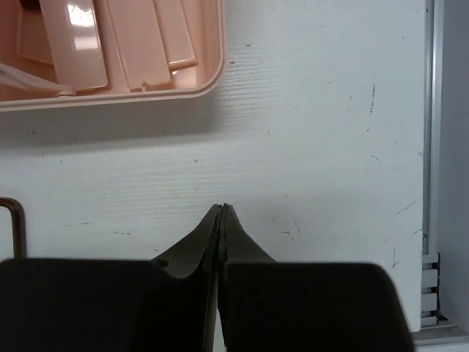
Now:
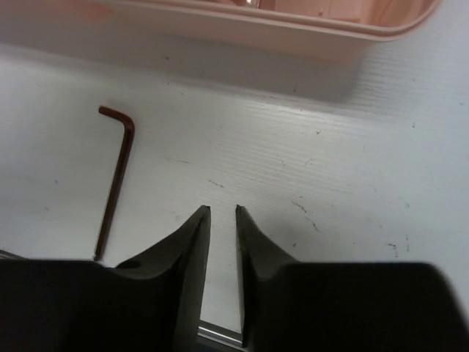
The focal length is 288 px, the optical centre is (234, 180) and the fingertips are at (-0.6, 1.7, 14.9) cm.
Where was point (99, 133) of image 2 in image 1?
out of view
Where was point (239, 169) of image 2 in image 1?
[139, 212]
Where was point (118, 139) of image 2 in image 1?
[7, 223]
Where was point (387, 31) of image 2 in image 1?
[197, 90]
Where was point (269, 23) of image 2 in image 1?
[103, 103]
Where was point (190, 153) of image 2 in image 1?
[88, 214]
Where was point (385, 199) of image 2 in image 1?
[268, 197]
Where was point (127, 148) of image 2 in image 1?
[20, 229]
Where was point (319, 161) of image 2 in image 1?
[206, 184]
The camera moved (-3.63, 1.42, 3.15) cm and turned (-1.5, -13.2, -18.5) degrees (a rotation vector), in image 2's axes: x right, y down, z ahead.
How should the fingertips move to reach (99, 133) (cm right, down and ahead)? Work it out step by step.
Same point in image 1: out of view, so can't triangulate
Depth ≈ 29.0 cm
Right of the camera ≈ -13.8 cm
Down from the camera ≈ -4.7 cm
Offset = (right, down, depth) − fingertips = (-13.8, -4.7, 29.0) − (-0.6, 1.7, 14.9) = (-13.2, -6.4, 14.1) cm
Between the fingers? no
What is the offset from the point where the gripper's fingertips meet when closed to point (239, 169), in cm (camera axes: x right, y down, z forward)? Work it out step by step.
Same point in image 1: (139, 212)
Lens distortion: small
With the camera's turn undone = (139, 212) rotated by (1.5, 13.2, 18.5) degrees = (204, 183)
Shift in x = 204 − 239 = -35 px
Pixels from centre = 204 − 234 = -30 px
Depth = (focal length × move right − pixels from centre × move ahead) / shift = (288 × (-3.63) − (-30) × 3.15) / (-35) = (-1045.44 − (-94.5)) / (-35) = -950.94 / (-35) = 27.2 cm
Right of the camera = (x − centre x) × depth / focal length = (239 − 234) × 27.2 / 288 = 0.5 cm
Down from the camera = (y − centre y) × depth / focal length = (169 − 180) × 27.2 / 288 = -1.0 cm
Offset = (right, down, depth) − fingertips = (0.5, -1.0, 27.2) − (-0.6, 1.7, 14.9) = (1.1, -2.7, 12.3) cm
Between the fingers? no
